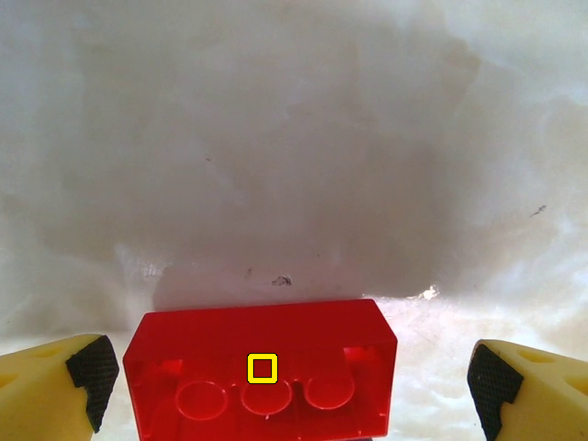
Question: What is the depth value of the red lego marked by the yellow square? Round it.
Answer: 3 inches.

